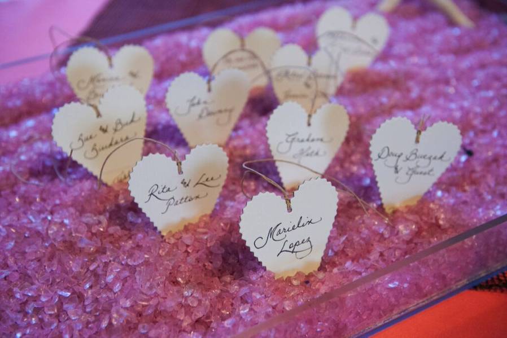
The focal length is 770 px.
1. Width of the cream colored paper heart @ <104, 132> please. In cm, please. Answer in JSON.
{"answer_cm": 5}
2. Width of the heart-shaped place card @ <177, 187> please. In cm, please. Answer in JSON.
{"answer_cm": 5}
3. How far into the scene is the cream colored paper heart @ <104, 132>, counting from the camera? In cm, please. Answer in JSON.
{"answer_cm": 45}
